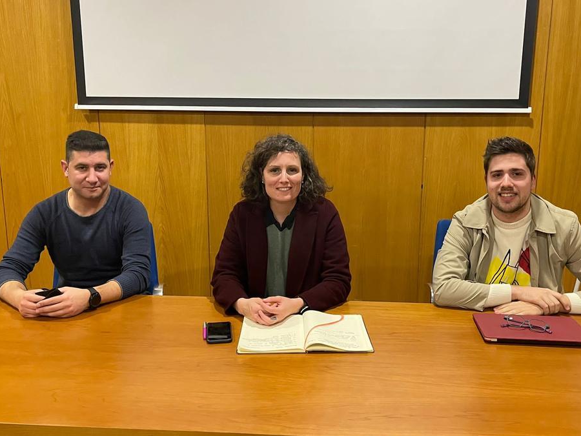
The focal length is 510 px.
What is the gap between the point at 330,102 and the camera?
2.75 m

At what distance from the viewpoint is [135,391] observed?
50.6 inches

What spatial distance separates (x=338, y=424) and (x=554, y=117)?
2275 millimetres

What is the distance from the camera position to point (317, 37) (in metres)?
2.69

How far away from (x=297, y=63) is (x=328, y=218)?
107cm

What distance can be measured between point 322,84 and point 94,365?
188cm

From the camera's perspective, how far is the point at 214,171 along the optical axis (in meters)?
2.88

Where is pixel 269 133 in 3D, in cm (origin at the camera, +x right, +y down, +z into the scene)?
(-11, -47, 281)

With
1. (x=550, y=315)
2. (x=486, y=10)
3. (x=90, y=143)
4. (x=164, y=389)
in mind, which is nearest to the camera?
(x=164, y=389)

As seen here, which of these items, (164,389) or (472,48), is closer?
(164,389)

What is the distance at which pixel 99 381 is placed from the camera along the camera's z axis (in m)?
1.33

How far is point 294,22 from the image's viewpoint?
2.69m

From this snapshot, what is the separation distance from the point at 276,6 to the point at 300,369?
2.00 meters

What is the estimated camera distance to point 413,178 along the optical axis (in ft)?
9.23

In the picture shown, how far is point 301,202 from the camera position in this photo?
2091mm

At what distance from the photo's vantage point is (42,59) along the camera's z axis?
2.84 meters

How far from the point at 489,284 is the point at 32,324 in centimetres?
161

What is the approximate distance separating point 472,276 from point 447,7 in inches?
57.0

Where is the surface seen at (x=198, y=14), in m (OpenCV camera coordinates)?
(-0.49, -1.08, 2.71)

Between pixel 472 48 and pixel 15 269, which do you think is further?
pixel 472 48

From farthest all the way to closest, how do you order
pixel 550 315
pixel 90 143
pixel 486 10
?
1. pixel 486 10
2. pixel 90 143
3. pixel 550 315

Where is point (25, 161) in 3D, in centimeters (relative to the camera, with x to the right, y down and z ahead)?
(-152, -32, 296)

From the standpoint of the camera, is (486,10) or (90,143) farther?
(486,10)
